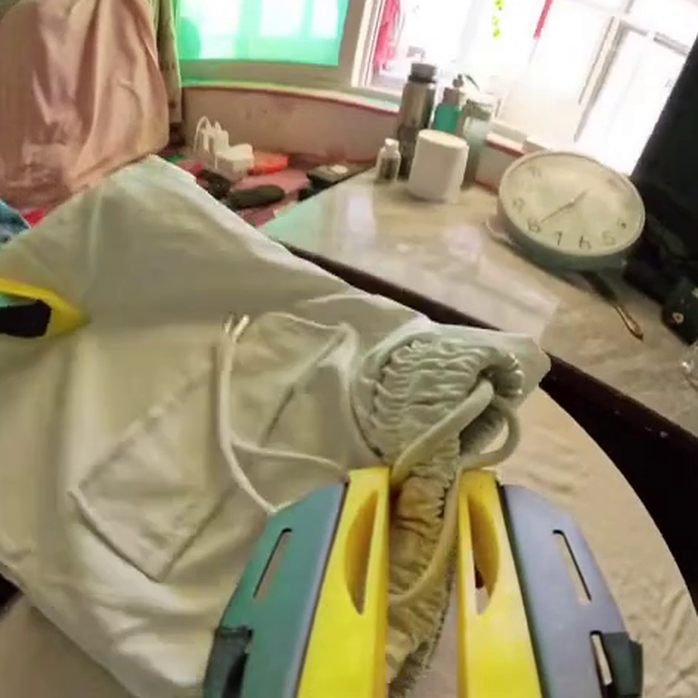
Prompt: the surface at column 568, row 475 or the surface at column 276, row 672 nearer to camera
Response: surface at column 276, row 672

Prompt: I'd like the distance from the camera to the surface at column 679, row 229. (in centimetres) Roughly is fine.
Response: 83

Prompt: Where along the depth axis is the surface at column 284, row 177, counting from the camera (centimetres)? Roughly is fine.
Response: 121

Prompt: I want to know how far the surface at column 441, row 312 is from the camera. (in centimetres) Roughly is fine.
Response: 65

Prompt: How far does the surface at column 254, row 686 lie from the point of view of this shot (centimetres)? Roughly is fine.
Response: 5

